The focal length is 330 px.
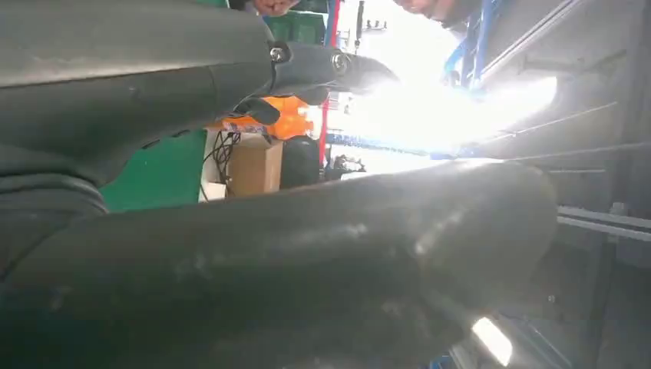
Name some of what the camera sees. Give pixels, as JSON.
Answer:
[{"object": "orange bottles", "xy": [283, 120]}]

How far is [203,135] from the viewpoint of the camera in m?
0.84
